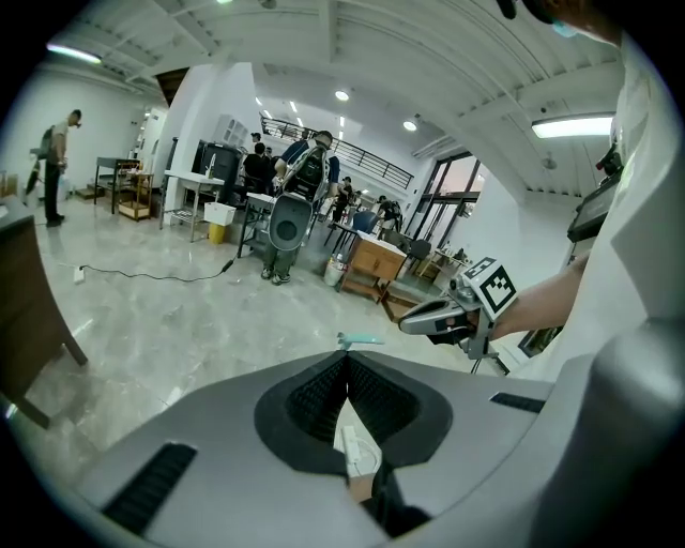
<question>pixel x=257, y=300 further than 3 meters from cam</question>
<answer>No</answer>
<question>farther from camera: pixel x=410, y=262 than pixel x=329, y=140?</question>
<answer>Yes</answer>
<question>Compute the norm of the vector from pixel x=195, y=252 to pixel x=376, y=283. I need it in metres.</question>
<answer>2.38 meters</answer>
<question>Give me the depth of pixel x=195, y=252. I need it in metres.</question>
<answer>1.43 meters</answer>
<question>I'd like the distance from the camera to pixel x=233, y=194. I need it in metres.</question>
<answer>2.38 meters</answer>
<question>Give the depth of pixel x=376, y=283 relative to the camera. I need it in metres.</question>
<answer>2.37 meters</answer>
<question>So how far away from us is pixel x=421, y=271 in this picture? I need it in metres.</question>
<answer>3.60 meters</answer>
